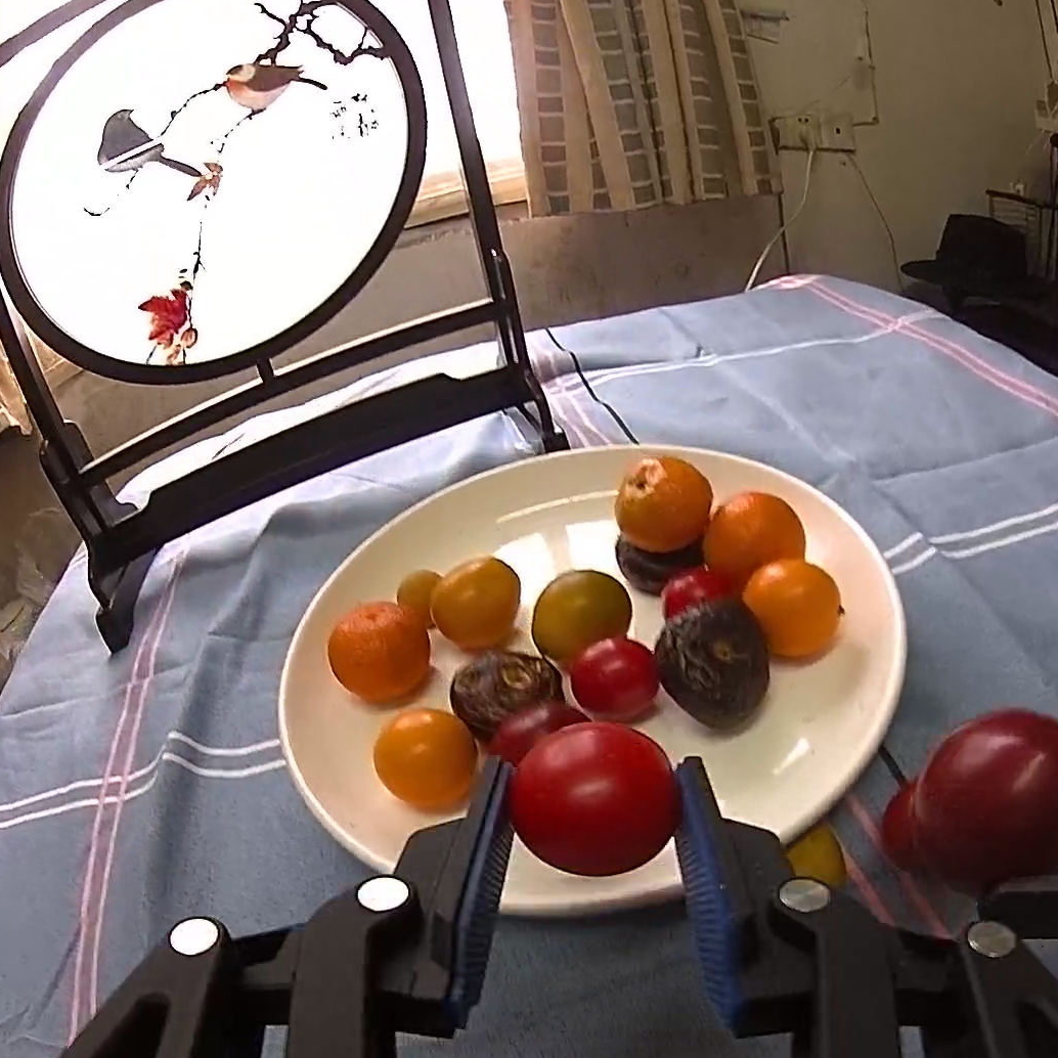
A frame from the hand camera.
### relative to the plum, is the bird painting left or right in the picture?
left

### Would you say the red tomato near column 596, row 796 is narrower than 0.01 m?
No

### Moving the red tomato near column 596, row 796 toward the yellow fruit near column 818, row 855: is that a move to the left or to the right in this view?
right

